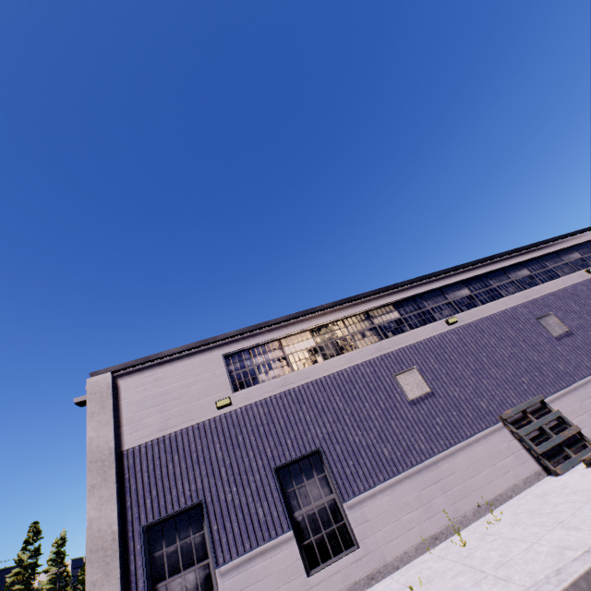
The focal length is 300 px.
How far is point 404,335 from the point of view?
1161 cm

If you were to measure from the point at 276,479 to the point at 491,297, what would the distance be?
38.8 feet

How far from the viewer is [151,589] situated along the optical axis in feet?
22.8

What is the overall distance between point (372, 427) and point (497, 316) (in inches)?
301

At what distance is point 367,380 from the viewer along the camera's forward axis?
10.4m

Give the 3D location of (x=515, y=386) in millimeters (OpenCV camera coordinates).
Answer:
(7954, 3285, 10672)

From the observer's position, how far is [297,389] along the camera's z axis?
9977 mm

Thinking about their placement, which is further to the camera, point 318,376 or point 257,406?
point 318,376

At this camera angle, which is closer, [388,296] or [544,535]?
[544,535]

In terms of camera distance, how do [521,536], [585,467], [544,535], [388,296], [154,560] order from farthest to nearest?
[388,296] > [585,467] > [154,560] > [521,536] > [544,535]

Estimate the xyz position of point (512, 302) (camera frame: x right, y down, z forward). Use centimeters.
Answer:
(961, 31, 1312)

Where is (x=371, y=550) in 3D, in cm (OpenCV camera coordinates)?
(195, 655, 758)

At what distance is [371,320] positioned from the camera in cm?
1209

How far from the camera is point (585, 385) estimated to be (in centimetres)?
1092

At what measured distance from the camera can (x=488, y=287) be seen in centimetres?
1375

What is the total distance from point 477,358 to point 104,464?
12.8 m

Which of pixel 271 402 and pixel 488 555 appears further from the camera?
pixel 271 402

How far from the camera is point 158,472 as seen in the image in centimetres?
824

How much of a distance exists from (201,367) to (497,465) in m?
9.85

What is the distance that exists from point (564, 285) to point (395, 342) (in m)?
9.55

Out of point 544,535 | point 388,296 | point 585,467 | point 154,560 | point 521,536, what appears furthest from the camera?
point 388,296

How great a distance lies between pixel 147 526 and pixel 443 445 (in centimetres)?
872

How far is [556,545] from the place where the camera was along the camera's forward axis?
199 inches
